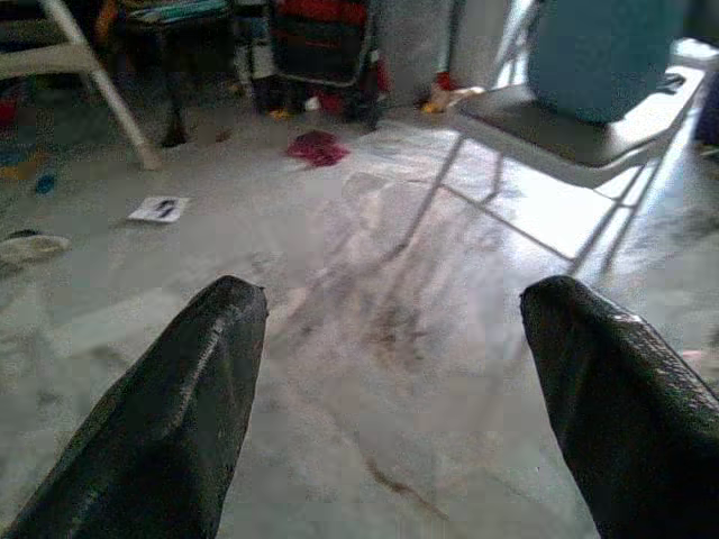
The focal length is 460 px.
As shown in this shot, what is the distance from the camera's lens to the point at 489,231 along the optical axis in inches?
53.87

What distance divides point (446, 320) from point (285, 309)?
1.259 ft

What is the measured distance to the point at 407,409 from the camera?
3.001 ft

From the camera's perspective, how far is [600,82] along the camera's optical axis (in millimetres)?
957

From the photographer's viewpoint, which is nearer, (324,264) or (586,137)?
(586,137)

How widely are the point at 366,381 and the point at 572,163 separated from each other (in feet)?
1.92

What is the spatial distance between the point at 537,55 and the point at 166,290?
3.321 feet

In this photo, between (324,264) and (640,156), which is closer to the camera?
(640,156)

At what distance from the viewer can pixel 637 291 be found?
121.1 cm

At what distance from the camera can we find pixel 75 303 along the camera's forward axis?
1.04 meters

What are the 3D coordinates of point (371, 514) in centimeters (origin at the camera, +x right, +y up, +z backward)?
(1.9, -42.6, -77.4)

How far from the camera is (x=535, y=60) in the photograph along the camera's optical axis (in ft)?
3.36

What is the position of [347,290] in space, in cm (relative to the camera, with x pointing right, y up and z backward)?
(-3.1, -6.5, -114.3)

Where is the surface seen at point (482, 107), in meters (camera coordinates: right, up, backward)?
(0.278, 0.357, -1.038)

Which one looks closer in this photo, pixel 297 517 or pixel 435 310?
pixel 297 517

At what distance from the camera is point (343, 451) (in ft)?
2.77

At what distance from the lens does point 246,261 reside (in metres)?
1.19

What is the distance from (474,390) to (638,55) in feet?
2.45

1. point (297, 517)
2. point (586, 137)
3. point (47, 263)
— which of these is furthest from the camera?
point (47, 263)

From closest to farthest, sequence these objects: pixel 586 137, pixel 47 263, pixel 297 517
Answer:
pixel 297 517
pixel 586 137
pixel 47 263

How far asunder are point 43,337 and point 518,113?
114.0 cm

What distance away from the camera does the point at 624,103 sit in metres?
0.96

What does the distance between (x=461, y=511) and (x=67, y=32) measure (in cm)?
156.7
